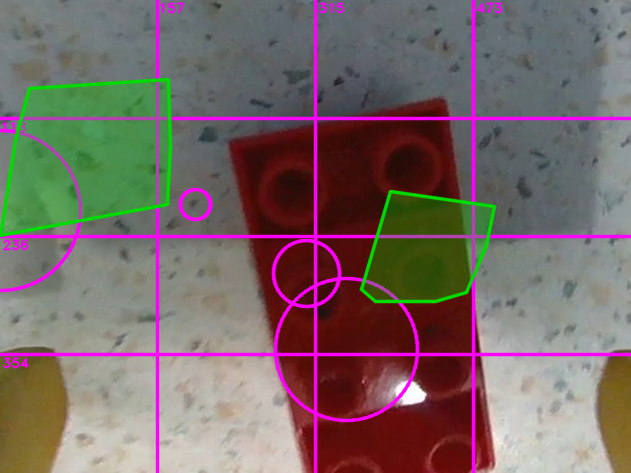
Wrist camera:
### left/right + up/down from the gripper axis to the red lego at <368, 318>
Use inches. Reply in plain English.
Aligning the claw with the red lego at <368, 318> in the end effector's frame takes 0.2 inches to the right and 0.3 inches up.

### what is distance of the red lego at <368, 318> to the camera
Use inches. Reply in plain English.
In this image, the depth of the red lego at <368, 318> is roughly 3.7 inches.

